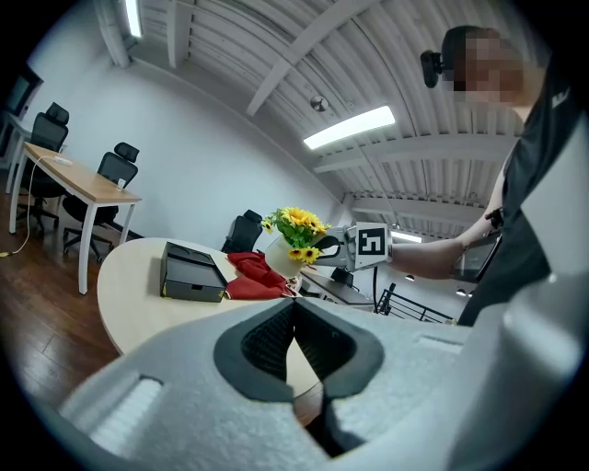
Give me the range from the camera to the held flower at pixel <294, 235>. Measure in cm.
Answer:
Somewhere near 29.7 centimetres.
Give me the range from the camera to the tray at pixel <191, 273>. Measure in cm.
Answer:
Somewhere near 37.5 centimetres.
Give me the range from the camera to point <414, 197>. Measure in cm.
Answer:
Somewhere near 233.0 centimetres.
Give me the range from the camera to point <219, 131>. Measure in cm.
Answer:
Somewhere near 180.4 centimetres.
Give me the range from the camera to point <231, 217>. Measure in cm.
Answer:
Somewhere near 225.6 centimetres.
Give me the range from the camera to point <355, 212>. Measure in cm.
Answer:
Somewhere near 378.7 centimetres.
